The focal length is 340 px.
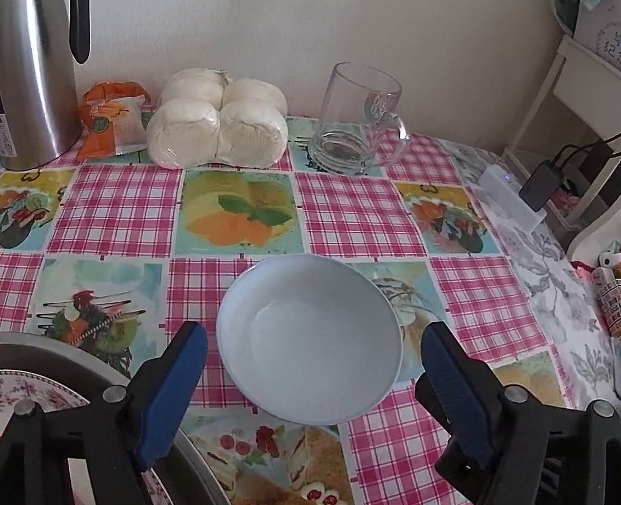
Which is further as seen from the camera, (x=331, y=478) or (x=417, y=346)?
(x=417, y=346)

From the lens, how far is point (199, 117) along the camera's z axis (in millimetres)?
294

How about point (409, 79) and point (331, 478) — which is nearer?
point (331, 478)

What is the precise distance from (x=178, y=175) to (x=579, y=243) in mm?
560

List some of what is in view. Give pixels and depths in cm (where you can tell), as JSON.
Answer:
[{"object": "checked tablecloth", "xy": [115, 211], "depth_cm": 28.0}, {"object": "glass mug", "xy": [357, 122]}, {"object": "orange packet", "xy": [112, 117], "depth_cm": 30.5}, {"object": "steel jug", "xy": [28, 51]}, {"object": "white shelf", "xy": [606, 87]}, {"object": "pale blue bowl", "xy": [310, 338], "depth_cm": 22.6}]

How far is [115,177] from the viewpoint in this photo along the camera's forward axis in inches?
12.08

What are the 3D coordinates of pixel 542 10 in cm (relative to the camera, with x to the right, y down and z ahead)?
(40.7, -41.5, 36.6)

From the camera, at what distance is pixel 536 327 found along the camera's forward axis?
12.23 inches

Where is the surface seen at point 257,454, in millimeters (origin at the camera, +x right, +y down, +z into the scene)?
(-35, 133, 192)

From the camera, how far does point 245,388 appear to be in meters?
0.173

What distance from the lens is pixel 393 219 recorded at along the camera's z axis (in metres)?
0.359

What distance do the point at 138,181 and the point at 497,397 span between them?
34.6 centimetres

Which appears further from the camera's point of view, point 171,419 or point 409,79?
point 409,79

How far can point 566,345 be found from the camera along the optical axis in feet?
0.994

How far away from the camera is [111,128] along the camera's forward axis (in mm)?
302

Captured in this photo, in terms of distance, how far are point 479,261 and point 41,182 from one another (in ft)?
1.655

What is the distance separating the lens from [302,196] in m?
0.350

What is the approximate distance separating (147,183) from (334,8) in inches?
13.29
